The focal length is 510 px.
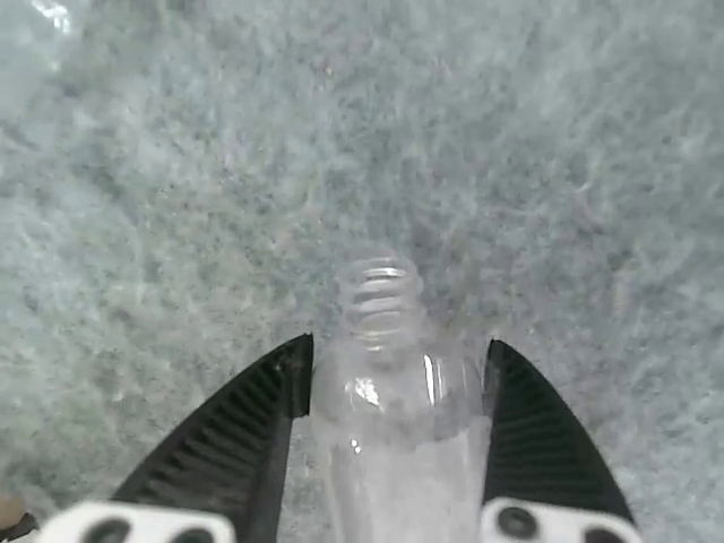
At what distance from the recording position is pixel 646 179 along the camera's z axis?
12.3cm

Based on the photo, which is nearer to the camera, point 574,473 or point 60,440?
point 574,473

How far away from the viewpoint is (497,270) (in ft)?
0.441

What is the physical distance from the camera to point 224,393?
0.354ft

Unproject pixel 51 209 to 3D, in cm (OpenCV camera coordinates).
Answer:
(-8.3, -1.6, 13.2)

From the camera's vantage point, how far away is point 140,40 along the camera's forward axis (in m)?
0.115

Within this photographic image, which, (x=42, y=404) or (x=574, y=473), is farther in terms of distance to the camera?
(x=42, y=404)

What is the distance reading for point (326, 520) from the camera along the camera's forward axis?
6.91 inches

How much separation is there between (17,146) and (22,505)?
129 mm

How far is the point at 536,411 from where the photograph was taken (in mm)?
106

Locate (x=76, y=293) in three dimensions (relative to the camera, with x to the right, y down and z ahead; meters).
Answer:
(-0.082, 0.006, 0.142)

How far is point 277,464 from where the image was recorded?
9.9cm

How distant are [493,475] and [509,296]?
0.060m

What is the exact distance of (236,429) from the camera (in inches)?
3.87

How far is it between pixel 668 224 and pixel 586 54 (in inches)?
1.86

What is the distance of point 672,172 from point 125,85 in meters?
0.131
